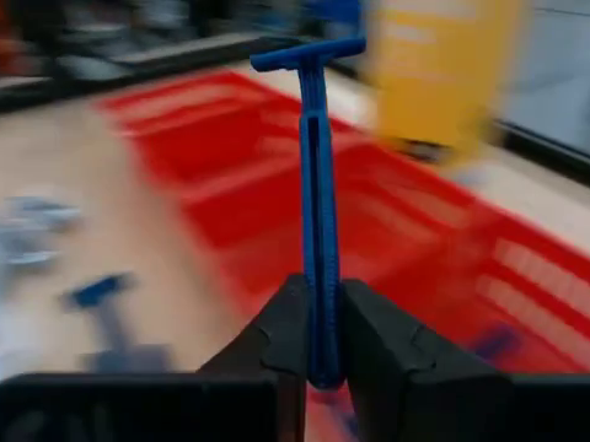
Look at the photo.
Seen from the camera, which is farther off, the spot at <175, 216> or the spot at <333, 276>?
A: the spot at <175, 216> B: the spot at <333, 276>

A: the spot at <175, 216>

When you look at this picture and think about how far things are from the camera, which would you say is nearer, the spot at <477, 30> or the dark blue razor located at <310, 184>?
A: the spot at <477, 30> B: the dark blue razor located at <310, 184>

B: the dark blue razor located at <310, 184>

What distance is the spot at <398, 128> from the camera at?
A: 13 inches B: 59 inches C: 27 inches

A: 13 inches

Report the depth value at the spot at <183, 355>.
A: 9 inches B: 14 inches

A: 9 inches

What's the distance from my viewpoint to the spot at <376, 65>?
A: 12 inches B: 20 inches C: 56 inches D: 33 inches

A: 12 inches

